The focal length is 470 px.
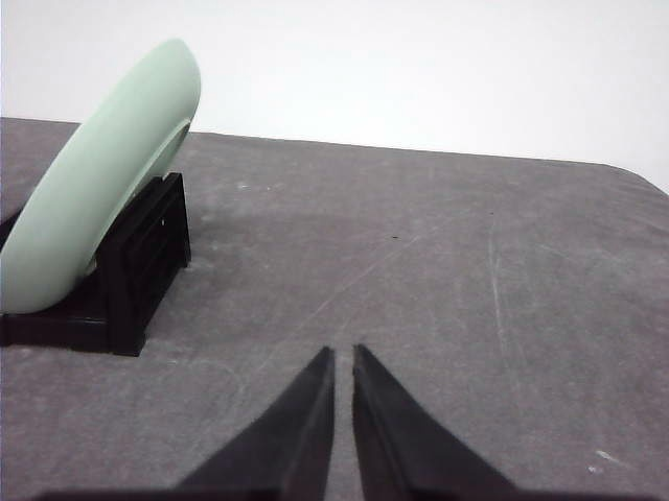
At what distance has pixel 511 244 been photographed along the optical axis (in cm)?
47.1

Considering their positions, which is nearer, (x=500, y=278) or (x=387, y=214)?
(x=500, y=278)

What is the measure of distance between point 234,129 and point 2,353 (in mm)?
492

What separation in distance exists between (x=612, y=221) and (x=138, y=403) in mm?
514

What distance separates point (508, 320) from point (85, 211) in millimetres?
292

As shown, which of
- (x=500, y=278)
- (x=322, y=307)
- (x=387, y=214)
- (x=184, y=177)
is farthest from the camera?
(x=184, y=177)

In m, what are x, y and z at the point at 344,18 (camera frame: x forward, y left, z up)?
(0.642, -0.001, 0.313)

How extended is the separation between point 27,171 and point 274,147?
0.30 m

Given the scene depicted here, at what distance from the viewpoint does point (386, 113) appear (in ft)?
2.31

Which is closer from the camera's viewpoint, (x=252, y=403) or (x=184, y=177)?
(x=252, y=403)

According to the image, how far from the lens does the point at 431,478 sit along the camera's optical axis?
0.226 ft

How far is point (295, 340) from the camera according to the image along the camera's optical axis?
323 millimetres

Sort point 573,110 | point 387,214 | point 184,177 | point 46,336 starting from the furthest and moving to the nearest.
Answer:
point 573,110 → point 184,177 → point 387,214 → point 46,336

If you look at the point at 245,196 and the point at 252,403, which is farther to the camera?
the point at 245,196

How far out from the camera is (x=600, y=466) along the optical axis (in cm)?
25.4

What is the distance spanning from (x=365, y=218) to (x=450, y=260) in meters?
0.11

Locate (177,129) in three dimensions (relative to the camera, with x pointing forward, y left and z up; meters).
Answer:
(0.275, 0.096, 0.069)

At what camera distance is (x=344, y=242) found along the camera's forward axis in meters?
0.45

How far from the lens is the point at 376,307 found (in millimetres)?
364

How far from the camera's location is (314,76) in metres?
0.68

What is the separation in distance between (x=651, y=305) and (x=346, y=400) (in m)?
0.28

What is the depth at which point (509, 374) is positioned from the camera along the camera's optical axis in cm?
31.0

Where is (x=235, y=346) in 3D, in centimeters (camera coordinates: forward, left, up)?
(31.4, 7.2, -6.4)
